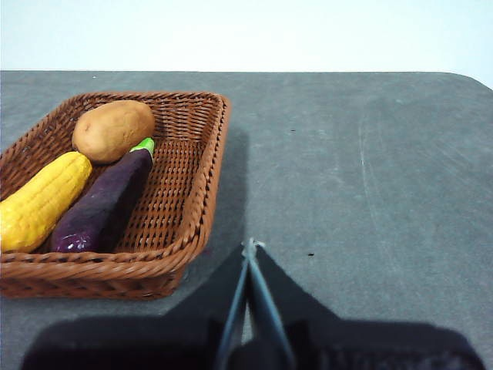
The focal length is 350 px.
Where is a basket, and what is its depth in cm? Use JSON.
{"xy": [170, 223], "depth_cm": 31.4}
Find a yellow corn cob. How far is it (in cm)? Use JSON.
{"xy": [31, 211], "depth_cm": 25.8}
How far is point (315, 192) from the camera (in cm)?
36.9
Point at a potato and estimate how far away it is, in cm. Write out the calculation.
Location: (106, 131)
Edges: (73, 148), (152, 113)
Size in pixels = √((152 − 73)² + (148 − 113)²) = 86 px
Real size ≈ 8.9 cm
Distance from the camera = focal length × real size / size in pixels = 350 × 8.9 / 86 = 36.2 cm
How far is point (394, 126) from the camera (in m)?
0.503
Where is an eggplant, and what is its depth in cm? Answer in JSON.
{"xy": [93, 225], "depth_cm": 24.7}
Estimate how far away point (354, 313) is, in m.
0.248
